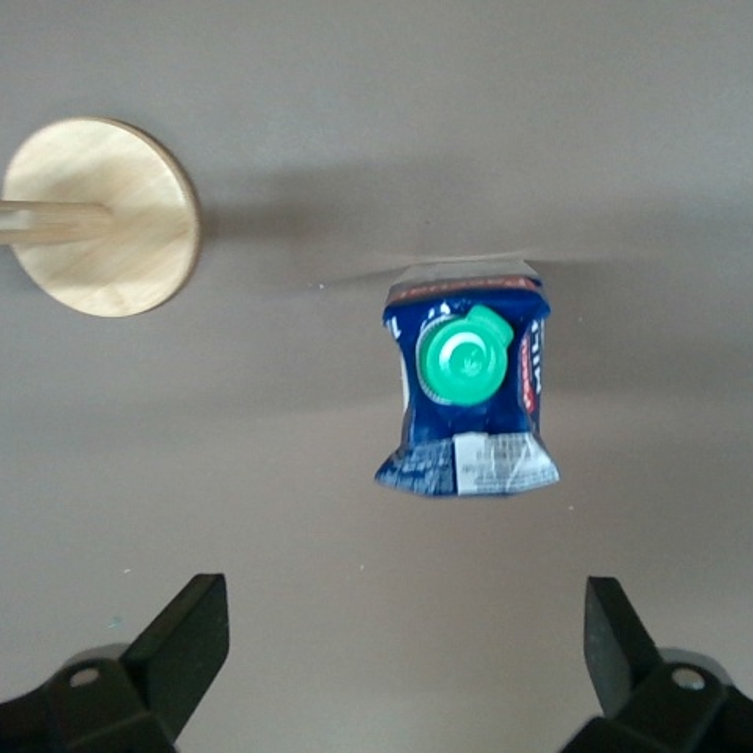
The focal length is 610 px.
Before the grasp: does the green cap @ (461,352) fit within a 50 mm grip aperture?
Yes.
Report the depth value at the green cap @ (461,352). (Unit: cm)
21.3
